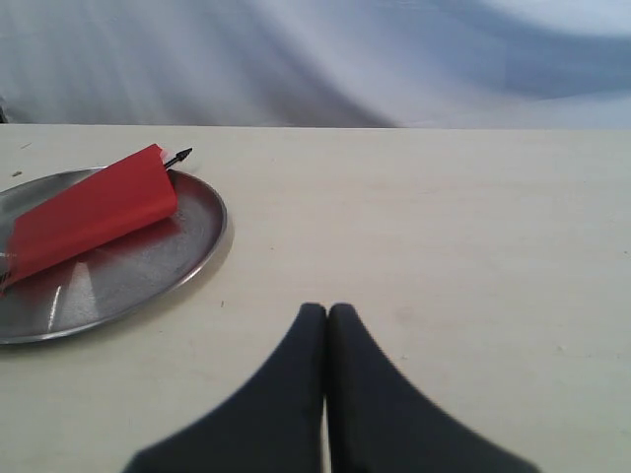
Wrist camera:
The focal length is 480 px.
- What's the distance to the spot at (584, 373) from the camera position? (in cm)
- 33.1 centimetres
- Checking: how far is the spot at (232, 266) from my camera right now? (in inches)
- 17.0 inches
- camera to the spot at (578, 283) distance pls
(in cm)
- 40.9 centimetres
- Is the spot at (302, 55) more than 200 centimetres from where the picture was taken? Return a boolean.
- false
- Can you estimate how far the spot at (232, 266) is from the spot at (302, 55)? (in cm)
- 55.0 centimetres
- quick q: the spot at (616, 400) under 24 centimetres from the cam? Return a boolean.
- false
